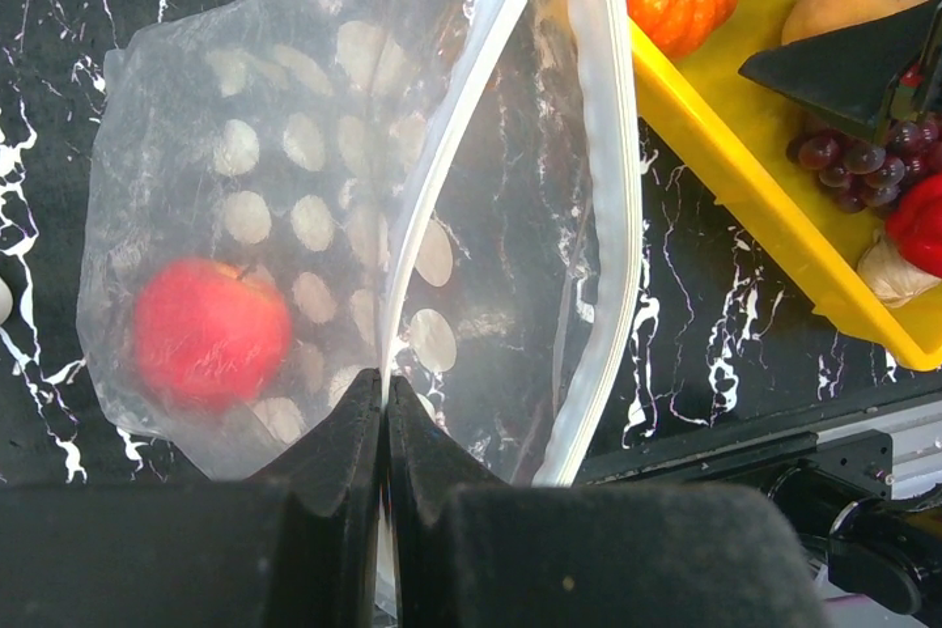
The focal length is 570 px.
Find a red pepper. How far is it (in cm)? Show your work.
Location: (923, 219)
Edges: (921, 183), (921, 268)
Apparent size = 268 - 183 = 85 px
True size ≈ 5.5 cm
Depth = focal length * true size / apparent size = 570 * 5.5 / 85 = 36.9 cm
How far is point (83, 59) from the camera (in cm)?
29.7
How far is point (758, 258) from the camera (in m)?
0.411
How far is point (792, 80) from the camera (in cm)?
31.5
